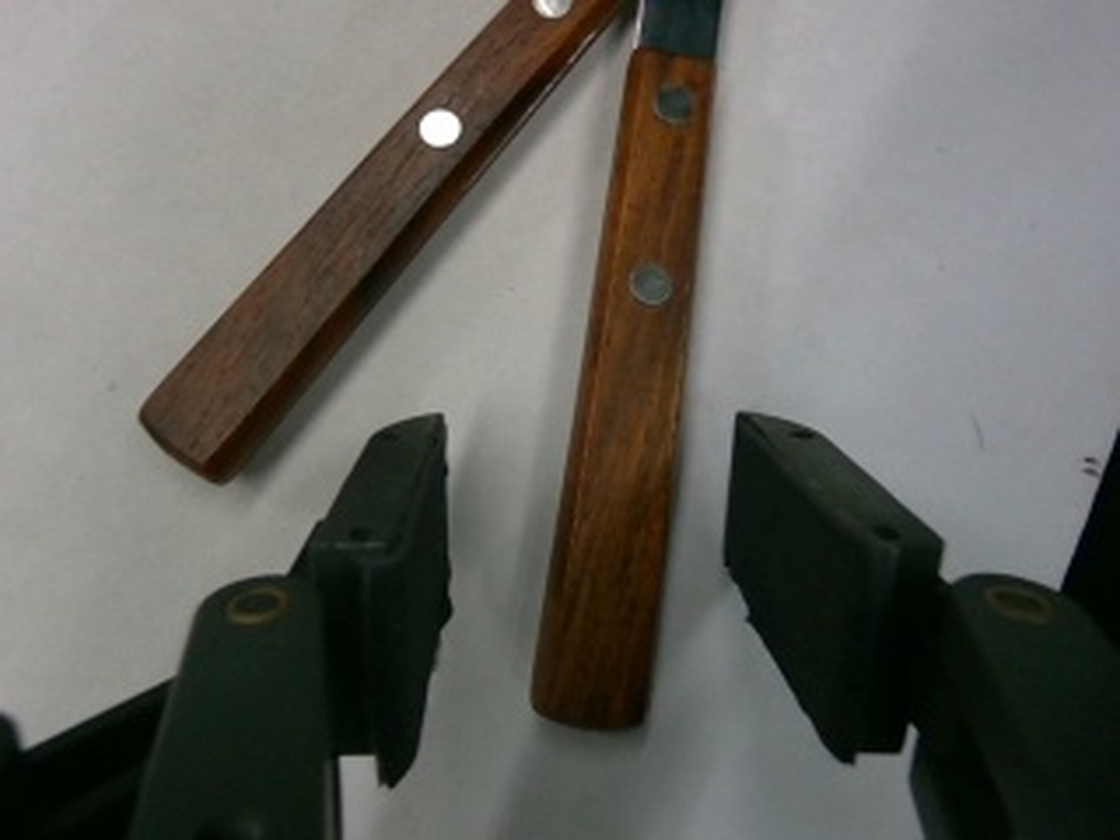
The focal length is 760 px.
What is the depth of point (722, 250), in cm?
12.0
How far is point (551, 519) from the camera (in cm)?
11.5
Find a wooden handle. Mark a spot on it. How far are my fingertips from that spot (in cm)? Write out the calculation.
Where the fingertips would meet: pixel (592, 471), depth ~ 11.4 cm
Wooden handle: pixel (215, 407), depth ~ 10.9 cm
Forward = object depth - fingertip depth = 10.9 - 11.4 = -0.5 cm
Right of the fingertips ~ -5.4 cm
Down from the fingertips ~ -0.9 cm
Total distance = sqrt(forward**2 + right**2 + down**2) = sqrt((-0.5)**2 + (-5.4)**2 + (-0.9)**2) = 5.5 cm
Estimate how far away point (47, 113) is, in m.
0.128
